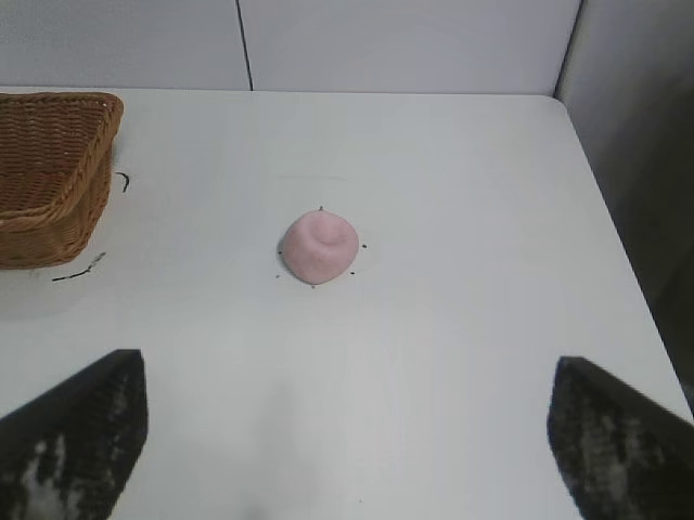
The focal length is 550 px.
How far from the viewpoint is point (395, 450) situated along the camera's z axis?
0.366 meters

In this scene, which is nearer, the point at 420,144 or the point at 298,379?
the point at 298,379

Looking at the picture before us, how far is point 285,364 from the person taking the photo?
1.349 ft

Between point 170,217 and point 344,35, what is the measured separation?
30.2 centimetres

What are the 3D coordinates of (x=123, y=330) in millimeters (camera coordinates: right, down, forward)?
(-175, 64, 431)

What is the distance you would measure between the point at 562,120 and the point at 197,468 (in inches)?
21.68

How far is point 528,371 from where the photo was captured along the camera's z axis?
16.19 inches

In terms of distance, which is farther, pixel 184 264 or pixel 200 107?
pixel 200 107

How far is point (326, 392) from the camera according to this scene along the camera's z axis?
1.295 ft

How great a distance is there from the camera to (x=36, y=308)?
446 millimetres

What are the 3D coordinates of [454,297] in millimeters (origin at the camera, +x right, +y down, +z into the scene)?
(87, 41, 462)

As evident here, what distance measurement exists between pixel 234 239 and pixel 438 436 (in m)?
0.250

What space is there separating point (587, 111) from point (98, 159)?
568 millimetres

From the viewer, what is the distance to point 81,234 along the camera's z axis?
48.9 centimetres

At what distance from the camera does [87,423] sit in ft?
0.312

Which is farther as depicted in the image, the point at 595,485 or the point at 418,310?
the point at 418,310

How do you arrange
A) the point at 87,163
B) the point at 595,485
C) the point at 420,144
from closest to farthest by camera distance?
the point at 595,485 < the point at 87,163 < the point at 420,144

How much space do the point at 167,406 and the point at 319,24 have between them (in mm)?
459

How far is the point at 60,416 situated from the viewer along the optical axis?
0.288 feet

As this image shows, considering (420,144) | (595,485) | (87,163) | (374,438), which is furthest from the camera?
(420,144)

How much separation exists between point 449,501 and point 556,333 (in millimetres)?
164

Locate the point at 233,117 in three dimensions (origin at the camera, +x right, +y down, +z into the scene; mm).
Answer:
(-138, -155, 660)

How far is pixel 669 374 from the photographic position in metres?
0.411
